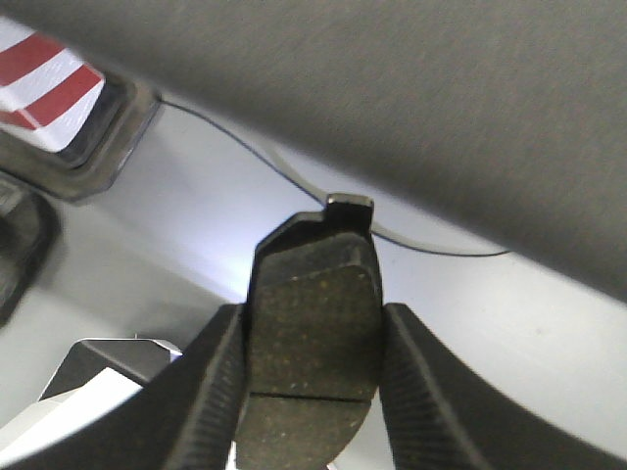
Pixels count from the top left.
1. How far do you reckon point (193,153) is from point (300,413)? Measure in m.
Just about 1.002 m.
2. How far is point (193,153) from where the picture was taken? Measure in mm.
Roughly 1073 mm from the viewpoint.
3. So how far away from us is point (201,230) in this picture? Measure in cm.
Around 109.8 cm.
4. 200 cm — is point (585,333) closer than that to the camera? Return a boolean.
True
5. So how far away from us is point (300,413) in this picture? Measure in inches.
Around 4.9 in.
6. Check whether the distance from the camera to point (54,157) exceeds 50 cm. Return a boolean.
True
